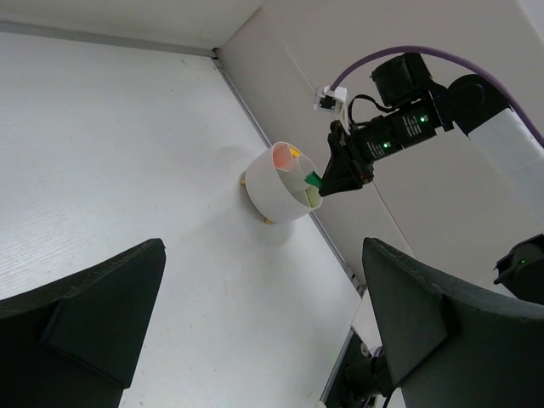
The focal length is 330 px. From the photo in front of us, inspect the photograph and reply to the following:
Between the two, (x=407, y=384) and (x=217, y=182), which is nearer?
(x=407, y=384)

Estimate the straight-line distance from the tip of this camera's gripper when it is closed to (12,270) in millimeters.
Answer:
308

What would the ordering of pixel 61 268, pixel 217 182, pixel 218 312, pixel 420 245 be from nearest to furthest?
pixel 61 268 → pixel 218 312 → pixel 217 182 → pixel 420 245

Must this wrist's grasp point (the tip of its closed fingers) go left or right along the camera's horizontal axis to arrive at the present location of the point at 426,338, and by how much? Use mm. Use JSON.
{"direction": "right", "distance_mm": 47}

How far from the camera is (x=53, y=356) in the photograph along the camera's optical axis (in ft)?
0.249

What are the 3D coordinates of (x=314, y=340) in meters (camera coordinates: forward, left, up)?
(0.613, -0.073, -0.243)

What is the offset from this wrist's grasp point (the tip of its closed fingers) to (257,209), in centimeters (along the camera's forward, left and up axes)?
(51.4, 2.9, 1.5)

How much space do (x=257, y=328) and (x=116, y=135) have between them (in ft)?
1.194

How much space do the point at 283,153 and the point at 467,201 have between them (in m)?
0.426

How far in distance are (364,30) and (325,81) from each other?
131 millimetres

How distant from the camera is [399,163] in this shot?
771 millimetres

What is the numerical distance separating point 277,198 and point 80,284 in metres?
0.518

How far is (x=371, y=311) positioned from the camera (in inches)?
31.79

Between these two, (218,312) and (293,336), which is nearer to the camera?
(218,312)

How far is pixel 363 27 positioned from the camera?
0.711 meters

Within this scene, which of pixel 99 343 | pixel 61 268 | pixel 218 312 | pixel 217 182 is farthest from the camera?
pixel 217 182

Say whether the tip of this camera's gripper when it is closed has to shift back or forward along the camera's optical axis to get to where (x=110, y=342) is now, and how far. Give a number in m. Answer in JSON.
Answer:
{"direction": "back", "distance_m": 0.048}

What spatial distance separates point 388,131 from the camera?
473 mm

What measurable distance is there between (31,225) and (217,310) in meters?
0.255

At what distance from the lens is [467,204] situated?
734mm

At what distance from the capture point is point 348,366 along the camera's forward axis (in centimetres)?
63.0

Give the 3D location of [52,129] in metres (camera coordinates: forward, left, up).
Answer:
(0.418, 0.282, 0.100)

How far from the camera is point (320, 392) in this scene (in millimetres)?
566

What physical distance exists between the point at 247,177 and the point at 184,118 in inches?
6.36

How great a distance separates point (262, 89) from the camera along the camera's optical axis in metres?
0.858

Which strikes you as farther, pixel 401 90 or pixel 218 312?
pixel 218 312

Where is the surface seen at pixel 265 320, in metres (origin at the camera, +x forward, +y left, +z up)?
(0.545, 0.015, -0.184)
